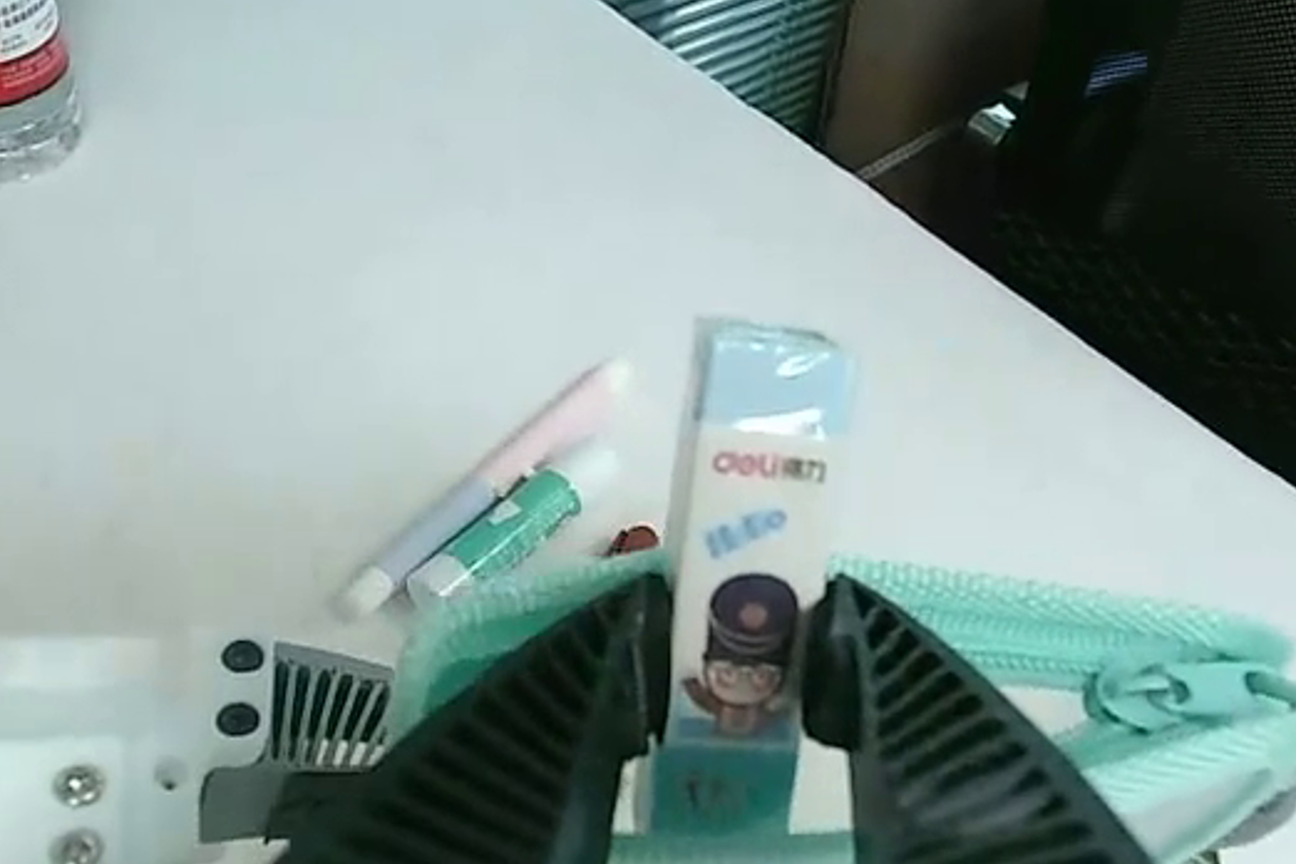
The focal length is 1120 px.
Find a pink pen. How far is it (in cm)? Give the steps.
Location: (582, 410)
Edge pixels: (338, 612), (631, 370)
Size in the image = sqrt((631 - 338)**2 + (612 - 370)**2) = 380 px
Physical size ~ 13.8 cm
Depth = focal length * physical size / size in the image = 1120 * 13.8 / 380 = 40.7 cm
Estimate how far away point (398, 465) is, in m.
0.376
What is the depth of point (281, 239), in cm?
42.3
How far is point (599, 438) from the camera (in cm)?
40.4
